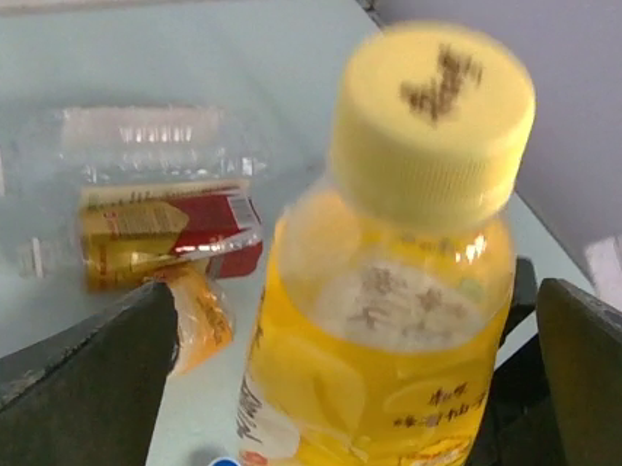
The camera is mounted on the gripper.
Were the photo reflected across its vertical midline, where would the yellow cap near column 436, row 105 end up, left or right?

Left

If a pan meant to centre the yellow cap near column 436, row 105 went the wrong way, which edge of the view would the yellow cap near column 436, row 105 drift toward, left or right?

Right

